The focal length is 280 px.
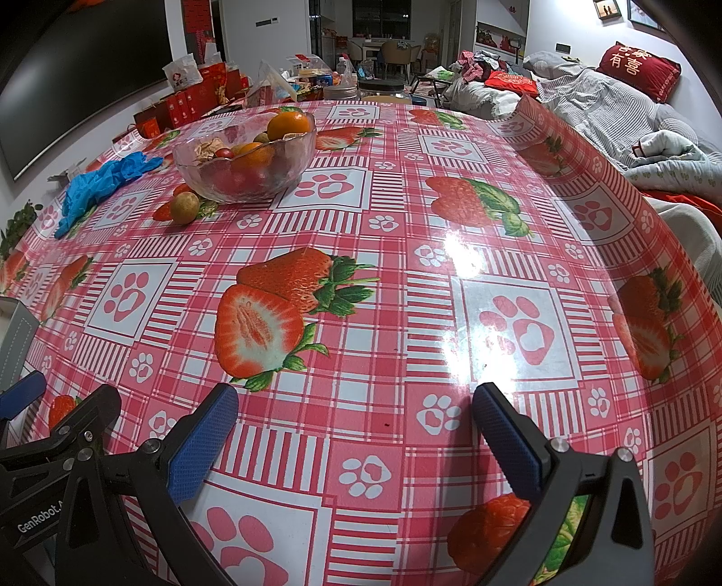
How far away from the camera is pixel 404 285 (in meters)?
0.15

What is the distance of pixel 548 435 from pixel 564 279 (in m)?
0.11

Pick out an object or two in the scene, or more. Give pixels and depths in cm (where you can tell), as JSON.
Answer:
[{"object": "glass bowl", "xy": [246, 156]}, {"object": "loose brown-green fruit", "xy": [185, 208], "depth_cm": 17.7}]

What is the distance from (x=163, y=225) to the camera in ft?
0.64

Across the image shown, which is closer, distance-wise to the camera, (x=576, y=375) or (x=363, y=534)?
(x=363, y=534)

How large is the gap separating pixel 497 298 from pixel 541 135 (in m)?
0.32

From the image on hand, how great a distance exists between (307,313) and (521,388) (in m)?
0.11

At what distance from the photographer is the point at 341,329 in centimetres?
13.2

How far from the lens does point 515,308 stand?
0.453 ft

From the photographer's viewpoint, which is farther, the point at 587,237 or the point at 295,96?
the point at 295,96

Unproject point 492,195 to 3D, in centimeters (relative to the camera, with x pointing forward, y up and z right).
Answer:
(20.6, 9.8, 12.0)

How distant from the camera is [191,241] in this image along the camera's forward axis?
176 millimetres

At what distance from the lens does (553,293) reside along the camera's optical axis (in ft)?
0.47

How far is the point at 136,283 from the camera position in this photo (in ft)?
0.51

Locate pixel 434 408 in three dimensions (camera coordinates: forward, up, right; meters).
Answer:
(0.109, -0.043, 0.034)

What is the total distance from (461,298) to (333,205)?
0.11 m

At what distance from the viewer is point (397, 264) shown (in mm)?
156

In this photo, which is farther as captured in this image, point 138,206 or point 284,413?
point 138,206
